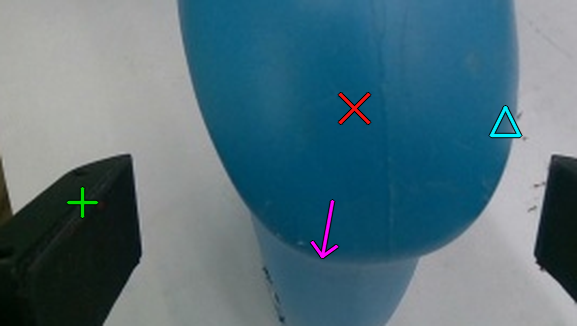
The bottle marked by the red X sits 58 millimetres from the camera.
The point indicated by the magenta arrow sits 69 millimetres from the camera.
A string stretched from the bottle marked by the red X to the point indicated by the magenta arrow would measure 23 millimetres.
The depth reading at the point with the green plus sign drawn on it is 77 millimetres.
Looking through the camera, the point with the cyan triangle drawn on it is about 66 millimetres away.
